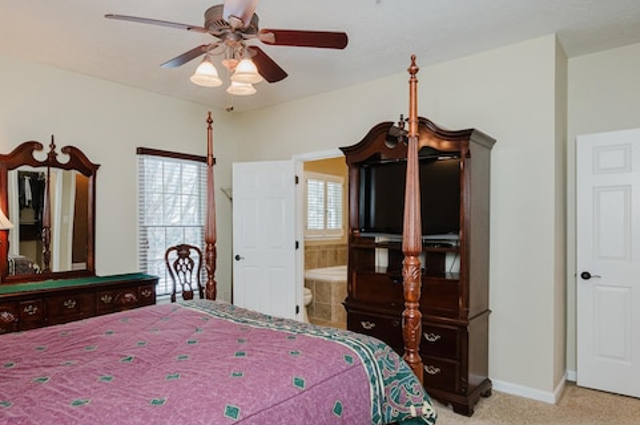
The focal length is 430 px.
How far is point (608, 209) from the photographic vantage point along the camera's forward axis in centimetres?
355

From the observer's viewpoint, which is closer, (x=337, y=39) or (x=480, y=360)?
(x=337, y=39)

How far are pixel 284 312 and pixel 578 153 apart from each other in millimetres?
3102

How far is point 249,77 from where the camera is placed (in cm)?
239

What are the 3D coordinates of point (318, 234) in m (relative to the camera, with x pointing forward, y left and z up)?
(6.49, 0.03, -0.33)

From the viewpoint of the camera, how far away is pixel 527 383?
11.1ft

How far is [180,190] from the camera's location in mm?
4810

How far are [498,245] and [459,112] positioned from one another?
1169mm

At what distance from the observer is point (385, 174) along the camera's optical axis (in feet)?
12.8

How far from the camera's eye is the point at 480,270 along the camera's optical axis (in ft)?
11.2

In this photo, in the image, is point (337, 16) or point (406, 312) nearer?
point (406, 312)

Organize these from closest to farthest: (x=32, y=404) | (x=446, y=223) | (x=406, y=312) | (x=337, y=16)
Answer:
(x=32, y=404), (x=406, y=312), (x=337, y=16), (x=446, y=223)

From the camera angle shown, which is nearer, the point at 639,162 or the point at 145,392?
the point at 145,392

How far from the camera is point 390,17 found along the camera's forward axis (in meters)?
3.01

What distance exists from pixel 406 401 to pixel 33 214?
3.47m

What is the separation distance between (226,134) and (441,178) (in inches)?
115

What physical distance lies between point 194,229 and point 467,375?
3.23m

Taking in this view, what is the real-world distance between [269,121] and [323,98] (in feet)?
2.77

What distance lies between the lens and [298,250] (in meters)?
4.66

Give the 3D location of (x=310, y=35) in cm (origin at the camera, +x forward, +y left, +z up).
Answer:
(225, 5, 92)

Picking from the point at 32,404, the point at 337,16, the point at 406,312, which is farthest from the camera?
the point at 337,16

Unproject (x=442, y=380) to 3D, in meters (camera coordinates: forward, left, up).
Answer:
(3.20, -0.90, -1.24)

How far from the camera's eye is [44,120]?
372 cm
